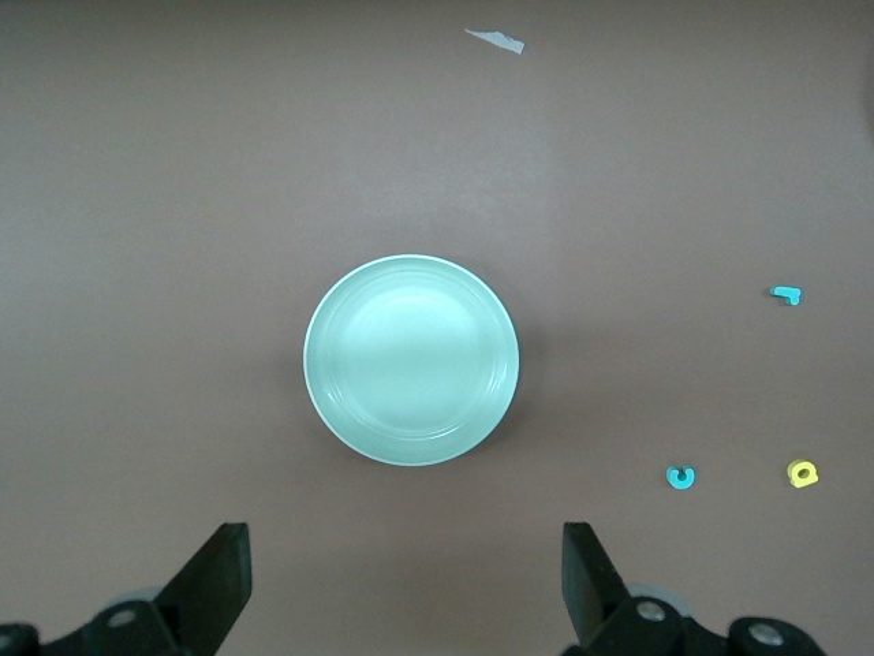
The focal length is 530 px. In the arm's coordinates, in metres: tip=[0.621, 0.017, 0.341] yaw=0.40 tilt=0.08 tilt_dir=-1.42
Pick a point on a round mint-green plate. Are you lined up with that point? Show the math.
Round mint-green plate: pixel (411, 347)
Going straight down, the gripper lands at: (437, 339)
Error right in the image ≈ -0.025 m
Error up in the image ≈ -0.007 m
Image right, in the arm's axes = (cos(yaw), sin(yaw)) = (cos(0.40), sin(0.40)) = (0.921, 0.389)
Image up, in the arm's axes = (-sin(yaw), cos(yaw)) = (-0.389, 0.921)
Move = error right · image right + error up · image up = -0.025 · (0.921, 0.389) + (-0.007) · (-0.389, 0.921) = (-0.020, -0.016) m
New position = tip + move = (0.621, 0.017) + (-0.020, -0.016) = (0.601, 0.001) m
Length of the move = √((-0.020)² + (-0.016)²) = 0.026 m
Lined up (within 0.02 m)? 0.026 ≥ 0.02, so no
